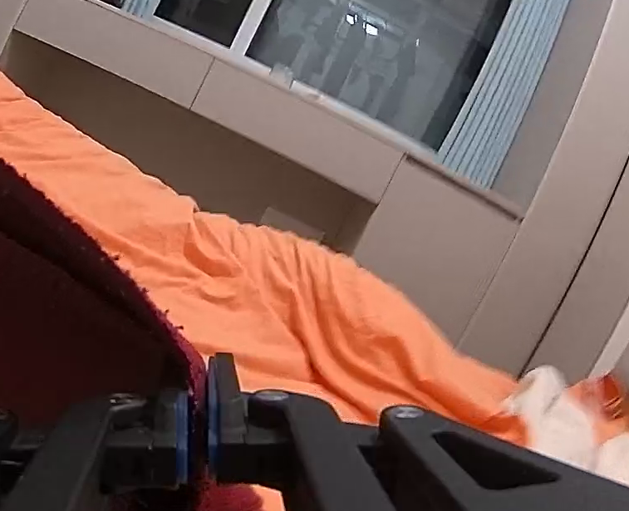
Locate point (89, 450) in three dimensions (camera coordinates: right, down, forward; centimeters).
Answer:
(-3.0, 2.7, 7.7)

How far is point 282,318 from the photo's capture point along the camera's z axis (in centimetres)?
102.2

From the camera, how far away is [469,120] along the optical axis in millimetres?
2417

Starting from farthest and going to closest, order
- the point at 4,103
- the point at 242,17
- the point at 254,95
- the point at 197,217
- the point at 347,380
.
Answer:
the point at 242,17 > the point at 254,95 > the point at 4,103 > the point at 197,217 > the point at 347,380

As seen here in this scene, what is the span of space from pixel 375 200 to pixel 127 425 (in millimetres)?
1927

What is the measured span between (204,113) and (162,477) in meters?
1.923

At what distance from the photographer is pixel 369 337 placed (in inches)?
39.98

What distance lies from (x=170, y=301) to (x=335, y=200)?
1328mm

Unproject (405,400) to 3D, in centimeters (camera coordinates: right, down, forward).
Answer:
(14.8, 22.9, 95.5)

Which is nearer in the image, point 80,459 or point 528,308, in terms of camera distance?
point 80,459

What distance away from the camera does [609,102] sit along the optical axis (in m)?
1.976

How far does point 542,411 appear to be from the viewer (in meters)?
1.036

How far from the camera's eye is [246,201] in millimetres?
2200

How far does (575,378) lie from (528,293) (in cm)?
40.6

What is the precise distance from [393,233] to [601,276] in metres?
0.815

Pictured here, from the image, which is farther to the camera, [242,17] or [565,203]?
[242,17]

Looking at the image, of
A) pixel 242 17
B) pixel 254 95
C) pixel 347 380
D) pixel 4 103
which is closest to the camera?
pixel 347 380

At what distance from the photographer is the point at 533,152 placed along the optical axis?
2190 millimetres

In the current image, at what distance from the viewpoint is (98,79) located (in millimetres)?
2032

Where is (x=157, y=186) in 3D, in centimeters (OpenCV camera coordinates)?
(-31.3, -13.8, 120.2)

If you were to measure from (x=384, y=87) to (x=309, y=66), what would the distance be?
0.358 m

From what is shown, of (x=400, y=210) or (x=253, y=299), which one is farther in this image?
(x=400, y=210)

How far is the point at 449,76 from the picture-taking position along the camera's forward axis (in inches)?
109.13
